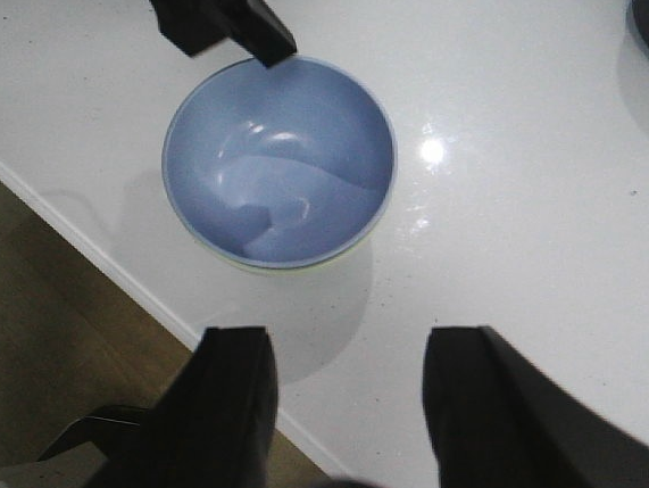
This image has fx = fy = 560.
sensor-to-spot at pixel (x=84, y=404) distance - 44.5 in.
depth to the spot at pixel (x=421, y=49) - 17.4 in.
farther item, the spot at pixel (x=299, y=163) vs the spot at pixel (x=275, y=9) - The spot at pixel (x=275, y=9).
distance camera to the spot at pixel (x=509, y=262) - 14.7 in.
